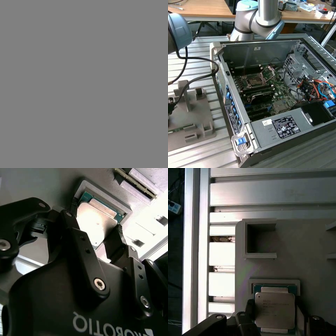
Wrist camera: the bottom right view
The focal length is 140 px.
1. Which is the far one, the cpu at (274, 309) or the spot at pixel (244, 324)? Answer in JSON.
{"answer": "cpu at (274, 309)"}
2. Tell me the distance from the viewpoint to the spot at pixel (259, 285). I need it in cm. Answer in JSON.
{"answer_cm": 15.8}
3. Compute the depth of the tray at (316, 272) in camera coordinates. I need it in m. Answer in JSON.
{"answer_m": 0.164}
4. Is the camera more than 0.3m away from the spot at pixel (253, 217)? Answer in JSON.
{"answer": false}
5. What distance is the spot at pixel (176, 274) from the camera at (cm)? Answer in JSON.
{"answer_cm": 103.3}
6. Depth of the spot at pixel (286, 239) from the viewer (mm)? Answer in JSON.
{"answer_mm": 169}
